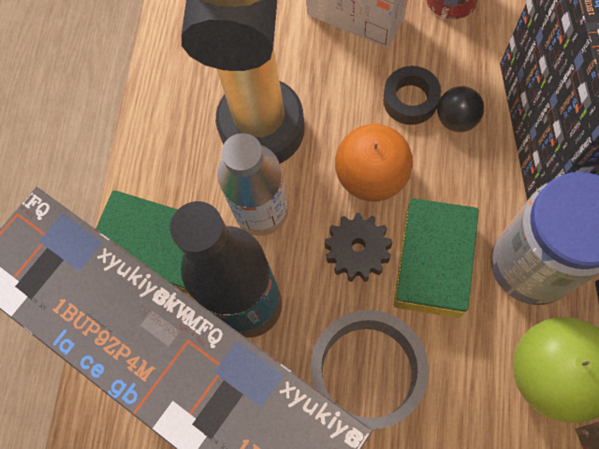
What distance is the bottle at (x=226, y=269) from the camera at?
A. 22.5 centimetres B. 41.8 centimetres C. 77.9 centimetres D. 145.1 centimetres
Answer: B.
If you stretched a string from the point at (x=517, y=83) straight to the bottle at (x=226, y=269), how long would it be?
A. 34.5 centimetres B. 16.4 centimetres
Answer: A.
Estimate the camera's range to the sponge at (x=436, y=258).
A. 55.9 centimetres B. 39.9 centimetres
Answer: A.
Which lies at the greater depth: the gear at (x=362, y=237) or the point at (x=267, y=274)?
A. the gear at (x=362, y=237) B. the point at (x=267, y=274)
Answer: A.
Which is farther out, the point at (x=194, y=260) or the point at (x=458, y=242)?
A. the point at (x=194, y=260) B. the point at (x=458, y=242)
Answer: B.
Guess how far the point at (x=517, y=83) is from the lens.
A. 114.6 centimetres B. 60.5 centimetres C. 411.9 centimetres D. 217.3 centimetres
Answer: B.
